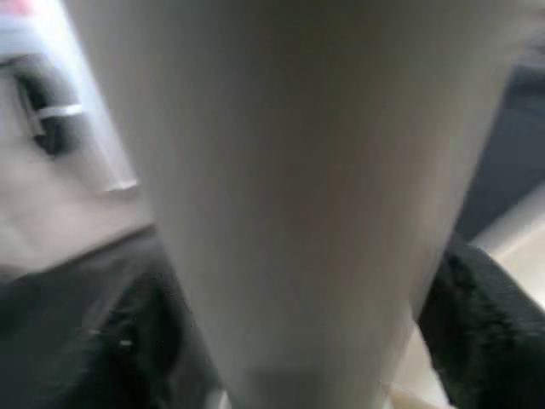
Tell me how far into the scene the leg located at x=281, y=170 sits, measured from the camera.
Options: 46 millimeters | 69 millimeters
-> 46 millimeters
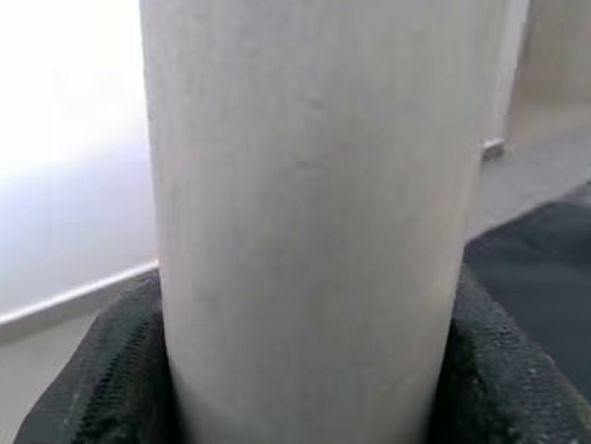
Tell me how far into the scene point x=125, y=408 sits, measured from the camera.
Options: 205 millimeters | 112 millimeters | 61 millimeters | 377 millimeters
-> 61 millimeters
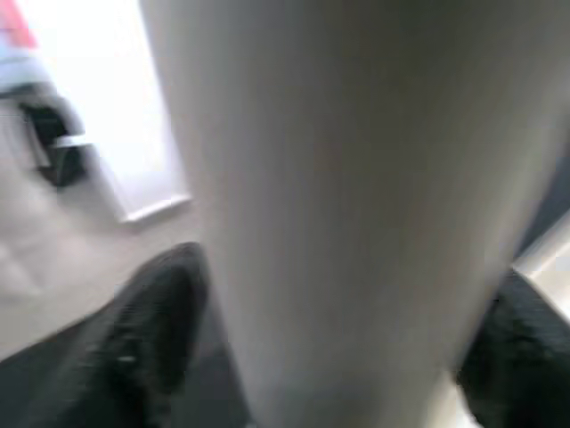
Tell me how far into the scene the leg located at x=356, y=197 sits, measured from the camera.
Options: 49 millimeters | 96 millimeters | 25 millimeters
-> 49 millimeters
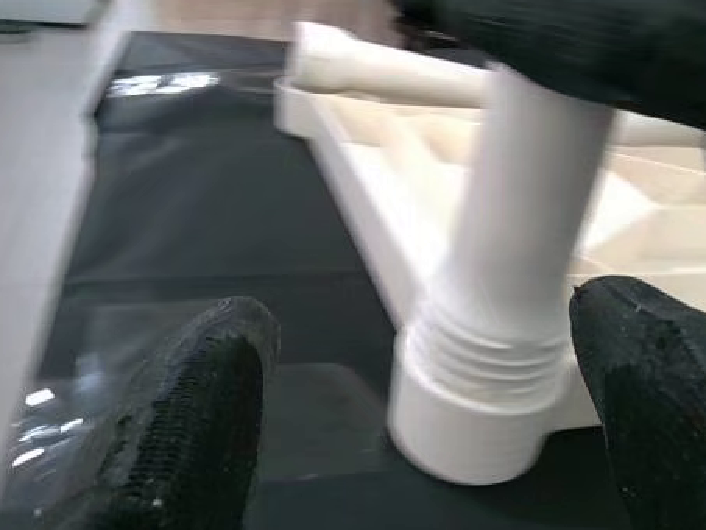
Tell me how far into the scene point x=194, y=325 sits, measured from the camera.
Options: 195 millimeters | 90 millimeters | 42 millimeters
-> 90 millimeters
